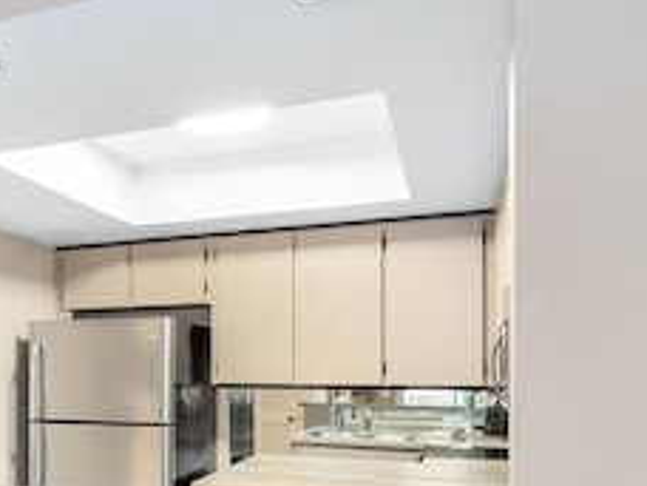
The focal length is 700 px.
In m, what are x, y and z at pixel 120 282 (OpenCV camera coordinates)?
(-1.04, 0.19, 3.47)

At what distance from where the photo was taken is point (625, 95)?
1122 millimetres

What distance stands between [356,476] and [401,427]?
0.56 meters

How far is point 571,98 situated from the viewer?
3.71 feet

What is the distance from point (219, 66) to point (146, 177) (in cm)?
175

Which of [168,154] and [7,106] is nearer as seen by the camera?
[7,106]

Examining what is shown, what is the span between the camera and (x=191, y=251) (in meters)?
3.46

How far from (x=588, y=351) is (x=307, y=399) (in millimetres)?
2417

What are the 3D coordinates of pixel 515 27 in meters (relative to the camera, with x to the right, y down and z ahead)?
(0.24, -0.28, 1.16)

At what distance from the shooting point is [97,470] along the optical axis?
2.93 m

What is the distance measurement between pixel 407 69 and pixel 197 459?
84.3 inches

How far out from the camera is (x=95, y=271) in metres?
3.52

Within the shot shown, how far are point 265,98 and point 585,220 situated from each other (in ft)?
3.11

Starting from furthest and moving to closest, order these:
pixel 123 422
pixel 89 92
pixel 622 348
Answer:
pixel 123 422 → pixel 89 92 → pixel 622 348

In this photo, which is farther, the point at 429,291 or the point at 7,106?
the point at 429,291

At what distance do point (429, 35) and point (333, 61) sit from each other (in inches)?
7.9

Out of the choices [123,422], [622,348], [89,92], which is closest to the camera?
[622,348]

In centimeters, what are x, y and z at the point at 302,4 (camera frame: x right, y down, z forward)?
(-6, -43, 144)

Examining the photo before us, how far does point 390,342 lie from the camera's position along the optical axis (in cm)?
326

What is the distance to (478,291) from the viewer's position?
3219 millimetres

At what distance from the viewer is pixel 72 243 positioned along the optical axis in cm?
347

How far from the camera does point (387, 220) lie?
11.0 feet

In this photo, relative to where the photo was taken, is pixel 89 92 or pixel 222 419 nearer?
pixel 89 92
